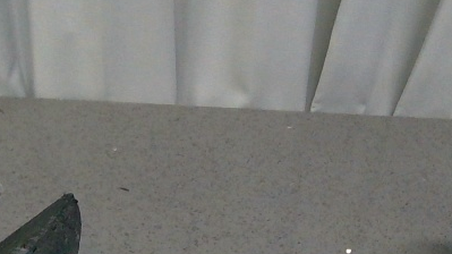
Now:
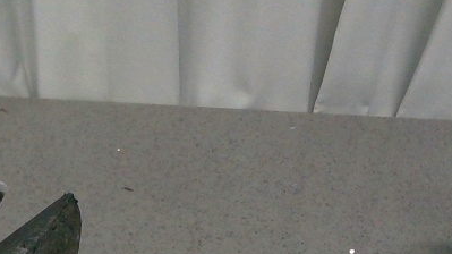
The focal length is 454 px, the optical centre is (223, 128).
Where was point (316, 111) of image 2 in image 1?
[313, 110]
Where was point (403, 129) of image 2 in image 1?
[401, 128]
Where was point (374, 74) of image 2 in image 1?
[371, 73]
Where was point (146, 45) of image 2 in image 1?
[143, 45]
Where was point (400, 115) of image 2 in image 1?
[397, 113]
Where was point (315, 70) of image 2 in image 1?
[312, 69]
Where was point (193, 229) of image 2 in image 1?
[189, 229]
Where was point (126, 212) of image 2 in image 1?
[122, 212]
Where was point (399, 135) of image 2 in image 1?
[396, 134]
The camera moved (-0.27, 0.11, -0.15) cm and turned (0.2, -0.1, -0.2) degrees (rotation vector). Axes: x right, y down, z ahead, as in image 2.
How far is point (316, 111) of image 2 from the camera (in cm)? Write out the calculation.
In image 1: (313, 110)
Lens distortion: small
With the camera's turn undone = (313, 110) rotated by (-0.2, 0.1, 0.2) degrees = (314, 112)
Parallax in x = 314 - 316 = -2 px, too small to triangulate
Estimated depth ≈ 66.4 cm
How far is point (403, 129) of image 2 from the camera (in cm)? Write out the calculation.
In image 1: (401, 128)
Lens distortion: small
With the camera's turn undone = (401, 128) rotated by (-0.2, 0.1, 0.2) degrees = (402, 130)
Parallax in x = 402 - 403 = -1 px, too small to triangulate
Estimated depth ≈ 64.5 cm
